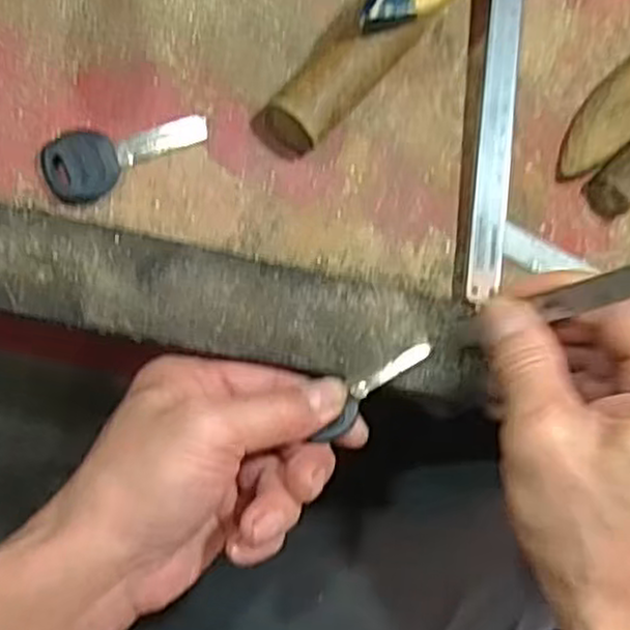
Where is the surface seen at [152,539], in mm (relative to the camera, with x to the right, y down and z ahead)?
(-57, 79, 262)

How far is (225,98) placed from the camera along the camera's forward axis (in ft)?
1.079

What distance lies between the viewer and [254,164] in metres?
0.330

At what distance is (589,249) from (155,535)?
0.769ft

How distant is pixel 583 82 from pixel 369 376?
17.3 cm

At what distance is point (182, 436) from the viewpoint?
0.867ft

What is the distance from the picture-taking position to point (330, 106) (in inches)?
12.43

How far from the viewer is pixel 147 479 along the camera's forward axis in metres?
0.257

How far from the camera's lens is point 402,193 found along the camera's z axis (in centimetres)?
34.7

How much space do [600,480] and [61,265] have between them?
210 millimetres

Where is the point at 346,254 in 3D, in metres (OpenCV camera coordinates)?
(0.013, -0.026, 0.336)

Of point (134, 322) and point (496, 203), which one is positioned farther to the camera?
point (496, 203)

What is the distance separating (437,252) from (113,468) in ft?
0.562

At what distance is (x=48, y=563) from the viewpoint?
251 mm

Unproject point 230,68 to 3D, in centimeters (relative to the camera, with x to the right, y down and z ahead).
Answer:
(-3.6, -10.3, 33.1)

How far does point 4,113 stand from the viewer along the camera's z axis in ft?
0.996

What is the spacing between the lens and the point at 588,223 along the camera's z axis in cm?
37.1

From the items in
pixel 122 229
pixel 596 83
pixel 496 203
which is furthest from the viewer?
pixel 596 83

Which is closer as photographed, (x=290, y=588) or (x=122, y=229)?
(x=122, y=229)

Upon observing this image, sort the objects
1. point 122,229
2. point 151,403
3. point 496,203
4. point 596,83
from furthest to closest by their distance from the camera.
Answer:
point 596,83 → point 496,203 → point 122,229 → point 151,403

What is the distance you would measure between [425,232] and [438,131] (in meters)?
0.046

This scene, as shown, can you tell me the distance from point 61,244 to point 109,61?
8.0 cm
